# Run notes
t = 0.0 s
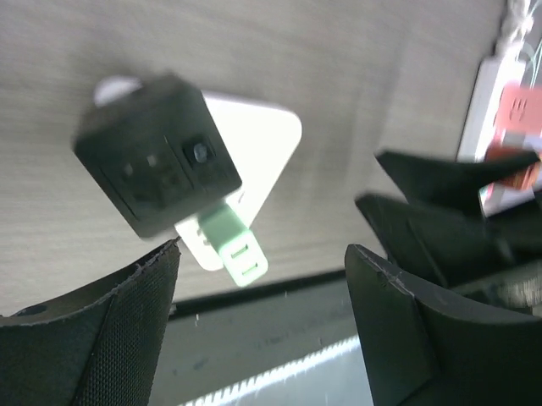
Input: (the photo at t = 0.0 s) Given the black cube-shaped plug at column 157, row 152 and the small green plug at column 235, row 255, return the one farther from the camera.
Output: The small green plug.
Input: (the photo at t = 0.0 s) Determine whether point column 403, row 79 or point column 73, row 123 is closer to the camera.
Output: Point column 73, row 123.
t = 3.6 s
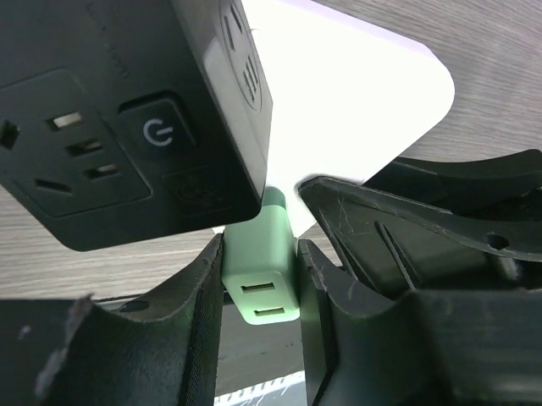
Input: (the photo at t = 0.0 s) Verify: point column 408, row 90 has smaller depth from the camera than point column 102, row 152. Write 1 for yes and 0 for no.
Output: 0
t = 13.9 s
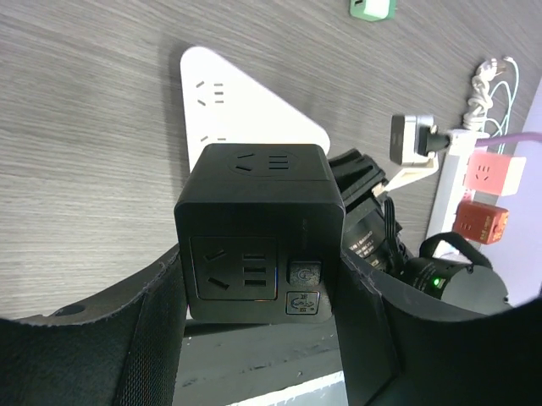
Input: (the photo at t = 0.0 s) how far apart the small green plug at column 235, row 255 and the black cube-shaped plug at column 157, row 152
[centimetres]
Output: 8.7 cm.
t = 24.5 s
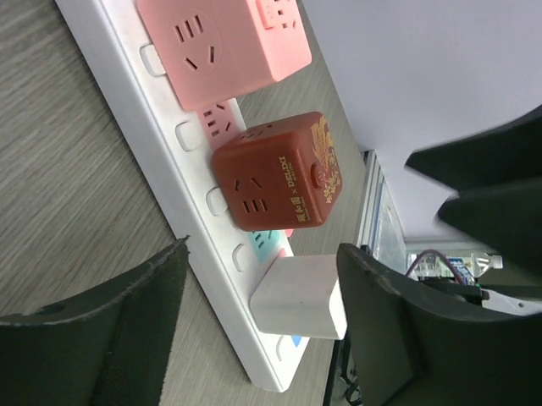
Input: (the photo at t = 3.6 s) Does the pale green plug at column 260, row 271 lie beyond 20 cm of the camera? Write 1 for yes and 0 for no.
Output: 0
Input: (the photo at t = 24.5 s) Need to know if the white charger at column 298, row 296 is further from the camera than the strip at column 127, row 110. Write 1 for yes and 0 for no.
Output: 1
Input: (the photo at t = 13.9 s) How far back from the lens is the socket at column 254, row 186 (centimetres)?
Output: 11.7 cm.
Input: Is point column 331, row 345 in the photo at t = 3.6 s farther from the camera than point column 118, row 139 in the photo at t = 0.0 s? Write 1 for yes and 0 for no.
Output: 0
